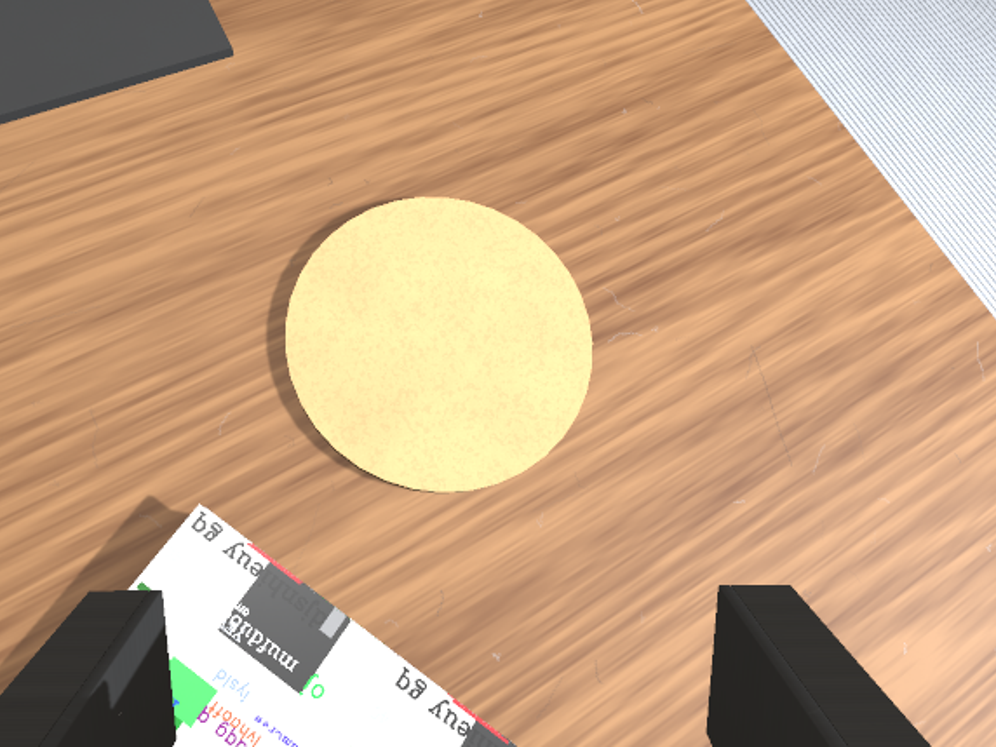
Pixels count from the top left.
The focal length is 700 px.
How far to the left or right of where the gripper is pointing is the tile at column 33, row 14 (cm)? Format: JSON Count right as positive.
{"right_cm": -13.3}
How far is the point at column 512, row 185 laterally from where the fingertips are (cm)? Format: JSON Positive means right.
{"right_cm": 2.5}
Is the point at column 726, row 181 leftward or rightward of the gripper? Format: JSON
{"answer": "right"}
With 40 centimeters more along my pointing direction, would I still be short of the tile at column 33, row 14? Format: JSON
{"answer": false}
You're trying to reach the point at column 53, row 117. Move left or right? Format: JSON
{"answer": "left"}
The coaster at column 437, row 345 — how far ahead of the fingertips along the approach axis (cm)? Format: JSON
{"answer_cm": 12.2}
